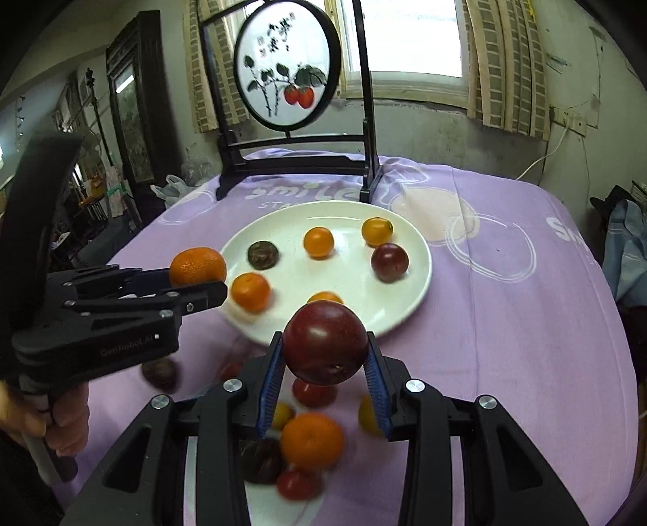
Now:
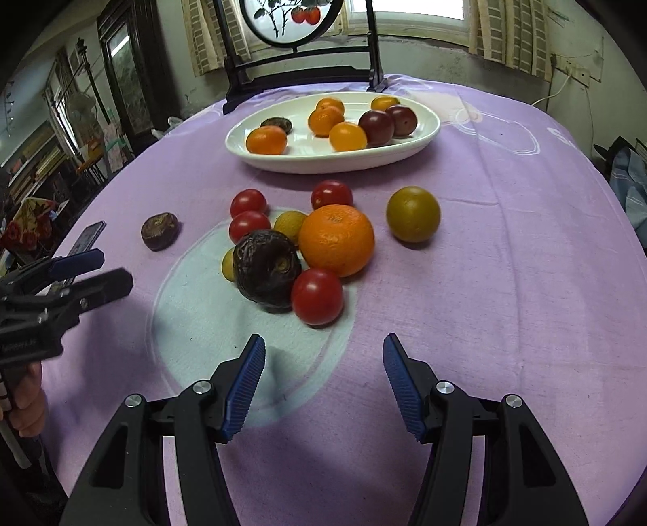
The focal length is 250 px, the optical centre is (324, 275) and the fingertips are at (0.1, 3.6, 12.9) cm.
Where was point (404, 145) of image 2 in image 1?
[391, 313]
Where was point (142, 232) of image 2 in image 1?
[145, 370]
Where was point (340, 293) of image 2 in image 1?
[314, 482]
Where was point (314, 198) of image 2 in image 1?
[296, 391]
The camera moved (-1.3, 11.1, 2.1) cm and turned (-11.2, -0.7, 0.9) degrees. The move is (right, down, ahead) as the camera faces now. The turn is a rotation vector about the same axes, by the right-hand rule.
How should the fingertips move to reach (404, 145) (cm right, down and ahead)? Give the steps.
Match in image 1: (391, 313)
Lens distortion: too large to triangulate
Depth by eye ≈ 17.9 cm
Right of the camera ≈ 6.6 cm
Down from the camera ≈ -10.8 cm
Offset = (right, down, depth) − fingertips = (6.6, -10.8, 17.9) − (0.1, 3.6, 12.9) = (6.5, -14.4, 5.0) cm
Is that point where the fingertips would close? no
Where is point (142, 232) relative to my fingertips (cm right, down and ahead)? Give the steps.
Match in image 1: (145, 370)
Lens distortion: too large to triangulate
Depth by eye ≈ 19.5 cm
Right of the camera ≈ -17.9 cm
Down from the camera ≈ -4.3 cm
Offset = (right, down, depth) − fingertips = (-17.9, -4.3, 19.5) − (0.1, 3.6, 12.9) = (-18.0, -7.9, 6.6) cm
Is that point where the fingertips would close? no
